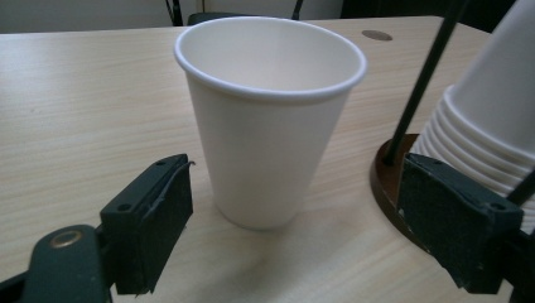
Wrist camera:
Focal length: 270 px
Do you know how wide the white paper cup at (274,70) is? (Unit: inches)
2
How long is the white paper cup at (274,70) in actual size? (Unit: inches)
4
